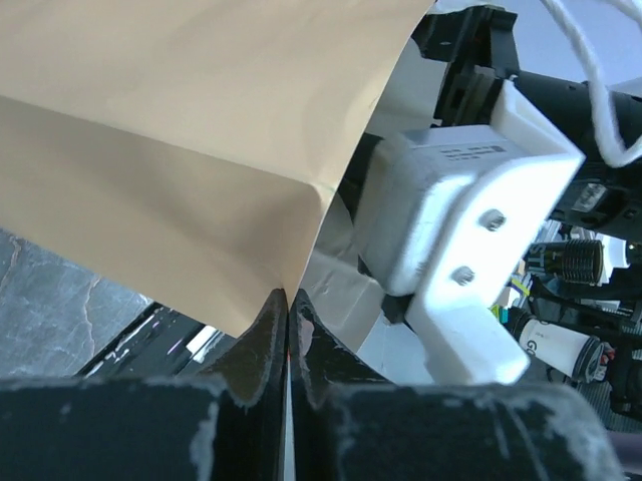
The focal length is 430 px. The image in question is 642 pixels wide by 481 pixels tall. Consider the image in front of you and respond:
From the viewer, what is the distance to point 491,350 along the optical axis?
120mm

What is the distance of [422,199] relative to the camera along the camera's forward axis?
0.344 feet

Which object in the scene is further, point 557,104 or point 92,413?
point 557,104

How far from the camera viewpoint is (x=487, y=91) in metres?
0.149

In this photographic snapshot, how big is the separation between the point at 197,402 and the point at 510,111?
12.7 centimetres

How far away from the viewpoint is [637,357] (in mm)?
3341

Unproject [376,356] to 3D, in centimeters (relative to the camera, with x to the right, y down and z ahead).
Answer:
(7.8, 16.3, 61.7)

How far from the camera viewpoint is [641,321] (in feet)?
9.930

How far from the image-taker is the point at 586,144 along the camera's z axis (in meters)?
0.168

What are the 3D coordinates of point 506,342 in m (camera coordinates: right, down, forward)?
(0.051, 0.028, 0.123)

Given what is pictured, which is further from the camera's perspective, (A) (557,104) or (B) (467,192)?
(A) (557,104)

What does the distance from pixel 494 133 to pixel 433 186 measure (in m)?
0.036

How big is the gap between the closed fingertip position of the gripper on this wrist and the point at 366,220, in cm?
4.1

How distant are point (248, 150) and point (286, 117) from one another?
1.4 centimetres

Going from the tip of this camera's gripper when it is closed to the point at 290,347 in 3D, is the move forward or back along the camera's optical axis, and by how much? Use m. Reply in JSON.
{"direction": "back", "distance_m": 0.046}

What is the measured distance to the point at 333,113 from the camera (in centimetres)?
11.4

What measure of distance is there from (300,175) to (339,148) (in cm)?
1.2

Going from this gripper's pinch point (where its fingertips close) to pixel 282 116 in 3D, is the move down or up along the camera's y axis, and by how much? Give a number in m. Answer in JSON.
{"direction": "up", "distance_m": 0.052}

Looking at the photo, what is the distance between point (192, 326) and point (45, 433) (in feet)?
1.309

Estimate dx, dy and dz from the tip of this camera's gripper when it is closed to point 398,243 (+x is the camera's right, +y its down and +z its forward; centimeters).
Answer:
(3.1, -1.8, -3.5)

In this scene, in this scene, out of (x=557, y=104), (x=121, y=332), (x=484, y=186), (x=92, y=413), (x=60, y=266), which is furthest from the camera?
(x=121, y=332)

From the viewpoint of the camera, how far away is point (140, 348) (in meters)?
0.373

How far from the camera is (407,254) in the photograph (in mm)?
114

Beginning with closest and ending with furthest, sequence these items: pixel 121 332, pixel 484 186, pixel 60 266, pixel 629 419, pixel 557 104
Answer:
pixel 484 186 → pixel 557 104 → pixel 60 266 → pixel 121 332 → pixel 629 419

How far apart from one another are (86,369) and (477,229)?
1.122 ft

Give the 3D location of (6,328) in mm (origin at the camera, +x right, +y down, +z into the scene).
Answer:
(-229, 64, 300)
